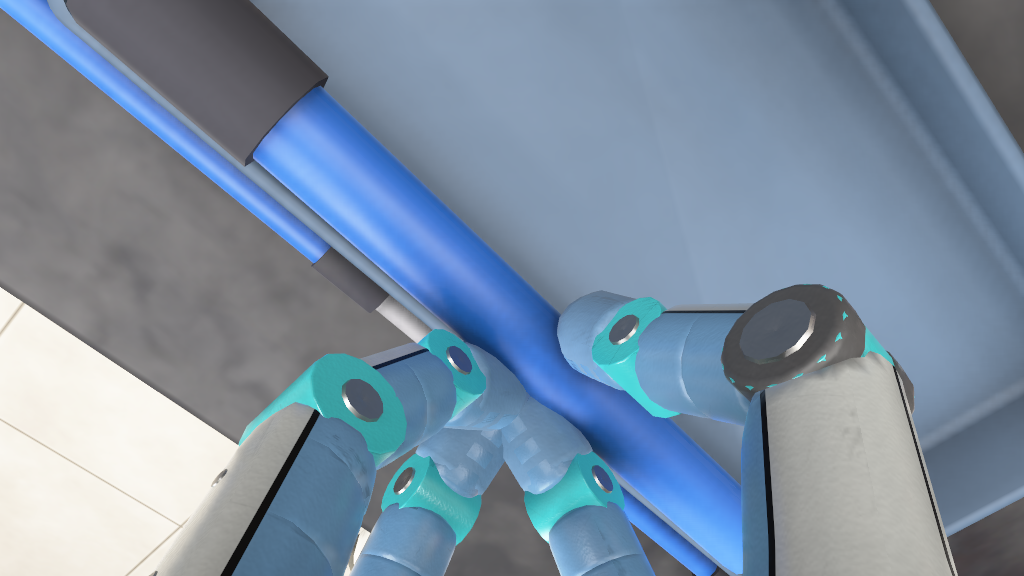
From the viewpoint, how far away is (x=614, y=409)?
11.7cm

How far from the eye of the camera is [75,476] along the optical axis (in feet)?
4.66

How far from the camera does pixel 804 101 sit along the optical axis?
0.740ft

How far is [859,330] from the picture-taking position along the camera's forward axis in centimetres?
6.4

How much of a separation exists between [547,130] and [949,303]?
18.8cm

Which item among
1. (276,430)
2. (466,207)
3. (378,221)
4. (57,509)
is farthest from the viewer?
(57,509)

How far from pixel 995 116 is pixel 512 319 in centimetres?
17.5

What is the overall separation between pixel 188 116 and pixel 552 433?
81 mm

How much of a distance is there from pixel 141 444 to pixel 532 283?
1435 mm

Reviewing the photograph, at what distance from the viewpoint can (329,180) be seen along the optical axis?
0.317ft

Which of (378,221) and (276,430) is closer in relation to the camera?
(276,430)

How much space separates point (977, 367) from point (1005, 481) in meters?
0.05

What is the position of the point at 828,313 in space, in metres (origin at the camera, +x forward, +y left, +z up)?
(0.065, -0.033, -0.003)

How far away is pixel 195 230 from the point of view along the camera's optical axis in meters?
0.26

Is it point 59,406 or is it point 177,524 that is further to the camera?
point 177,524

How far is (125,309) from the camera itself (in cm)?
27.6

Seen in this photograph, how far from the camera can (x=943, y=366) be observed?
10.94 inches

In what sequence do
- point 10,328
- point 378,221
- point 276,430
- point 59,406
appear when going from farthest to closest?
1. point 59,406
2. point 10,328
3. point 378,221
4. point 276,430

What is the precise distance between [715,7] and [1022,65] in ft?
0.39

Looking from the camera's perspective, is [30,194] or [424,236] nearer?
[424,236]

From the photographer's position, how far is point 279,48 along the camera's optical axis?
92mm

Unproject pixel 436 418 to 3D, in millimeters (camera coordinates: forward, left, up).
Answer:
(91, 11, -19)

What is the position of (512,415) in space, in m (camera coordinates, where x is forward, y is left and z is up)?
(0.115, 0.000, -0.024)
